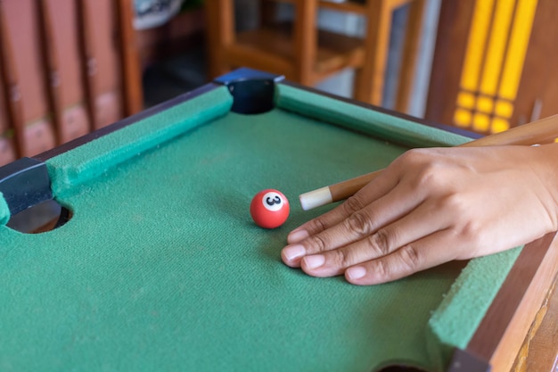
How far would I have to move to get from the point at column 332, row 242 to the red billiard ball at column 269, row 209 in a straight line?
approx. 0.049 m
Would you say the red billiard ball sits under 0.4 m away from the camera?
nope
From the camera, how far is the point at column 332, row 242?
approx. 0.575 m
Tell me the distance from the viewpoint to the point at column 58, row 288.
approx. 0.548 m
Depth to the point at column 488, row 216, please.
approx. 0.552 m
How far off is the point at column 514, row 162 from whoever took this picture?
approx. 0.586 m
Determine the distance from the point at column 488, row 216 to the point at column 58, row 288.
approx. 0.267 m
